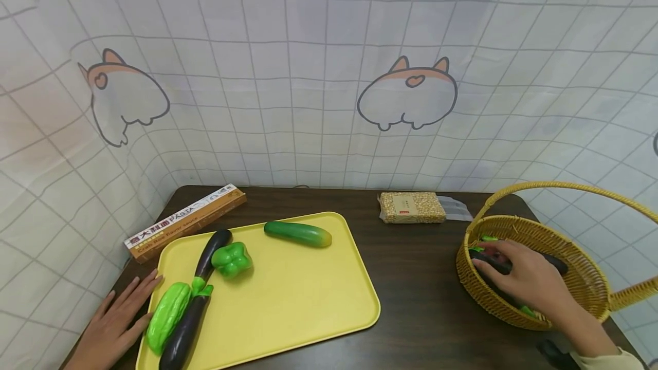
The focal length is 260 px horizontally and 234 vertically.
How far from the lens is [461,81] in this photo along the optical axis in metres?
0.517

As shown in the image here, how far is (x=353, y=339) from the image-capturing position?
1.528 feet

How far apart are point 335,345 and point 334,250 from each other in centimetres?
20.1

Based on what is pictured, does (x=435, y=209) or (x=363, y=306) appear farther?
(x=435, y=209)

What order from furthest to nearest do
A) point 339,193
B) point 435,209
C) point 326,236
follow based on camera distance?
1. point 339,193
2. point 435,209
3. point 326,236

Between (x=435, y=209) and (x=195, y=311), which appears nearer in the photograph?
(x=195, y=311)

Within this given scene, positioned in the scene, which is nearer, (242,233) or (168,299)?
(168,299)

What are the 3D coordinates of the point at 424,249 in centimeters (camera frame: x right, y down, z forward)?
(23.1, 17.2, 62.4)

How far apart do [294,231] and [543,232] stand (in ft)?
1.862

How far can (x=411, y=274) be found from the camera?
0.556 metres

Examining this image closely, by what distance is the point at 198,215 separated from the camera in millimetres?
639

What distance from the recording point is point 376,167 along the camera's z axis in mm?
712

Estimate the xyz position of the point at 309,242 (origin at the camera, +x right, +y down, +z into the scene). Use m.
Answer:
(-0.049, 0.149, 0.599)

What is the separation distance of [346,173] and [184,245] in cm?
45.0

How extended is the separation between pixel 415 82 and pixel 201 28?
405 mm

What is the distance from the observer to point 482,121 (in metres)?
0.582

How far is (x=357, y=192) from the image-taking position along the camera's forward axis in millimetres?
773

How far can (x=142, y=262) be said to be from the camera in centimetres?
56.8

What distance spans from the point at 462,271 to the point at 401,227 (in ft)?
0.579

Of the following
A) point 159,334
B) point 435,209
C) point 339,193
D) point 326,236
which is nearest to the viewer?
point 159,334

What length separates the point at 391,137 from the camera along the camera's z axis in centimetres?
62.6

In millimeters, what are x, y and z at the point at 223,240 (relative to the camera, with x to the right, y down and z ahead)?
(-244, 141, 588)

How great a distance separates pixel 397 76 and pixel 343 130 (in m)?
0.172
